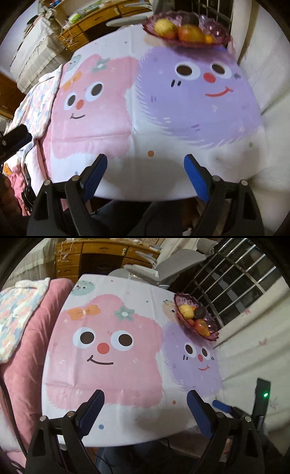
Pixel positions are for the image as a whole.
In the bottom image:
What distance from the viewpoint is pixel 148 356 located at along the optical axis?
1.084ft

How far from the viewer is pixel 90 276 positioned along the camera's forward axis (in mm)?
368

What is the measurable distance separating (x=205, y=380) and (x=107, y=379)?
360 mm

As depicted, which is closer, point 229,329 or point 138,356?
point 138,356

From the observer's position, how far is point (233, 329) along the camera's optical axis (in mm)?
364

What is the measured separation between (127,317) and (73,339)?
0.192m

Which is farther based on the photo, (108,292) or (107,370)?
(108,292)

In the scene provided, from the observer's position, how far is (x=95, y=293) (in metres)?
0.342

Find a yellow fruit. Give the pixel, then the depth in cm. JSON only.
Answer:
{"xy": [186, 310], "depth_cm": 37.7}

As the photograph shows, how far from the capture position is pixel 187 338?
430 mm

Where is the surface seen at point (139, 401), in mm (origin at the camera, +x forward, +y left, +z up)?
(274, 11, -105)

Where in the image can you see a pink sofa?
[32,350]

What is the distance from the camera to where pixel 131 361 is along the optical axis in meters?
0.304

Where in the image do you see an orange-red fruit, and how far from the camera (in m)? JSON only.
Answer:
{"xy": [200, 326], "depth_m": 0.373}

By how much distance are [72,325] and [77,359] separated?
111mm

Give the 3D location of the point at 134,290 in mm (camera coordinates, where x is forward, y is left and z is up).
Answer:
(423, 43, 312)

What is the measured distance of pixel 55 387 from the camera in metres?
0.204

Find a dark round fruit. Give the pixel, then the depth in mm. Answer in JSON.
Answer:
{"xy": [200, 312], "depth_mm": 415}

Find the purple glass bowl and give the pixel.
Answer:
(183,299)

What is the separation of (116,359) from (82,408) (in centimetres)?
21.8

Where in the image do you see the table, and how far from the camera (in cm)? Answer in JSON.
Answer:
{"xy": [126, 430], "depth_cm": 23.5}

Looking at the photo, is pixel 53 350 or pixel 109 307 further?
pixel 109 307

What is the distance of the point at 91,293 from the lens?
13.15 inches
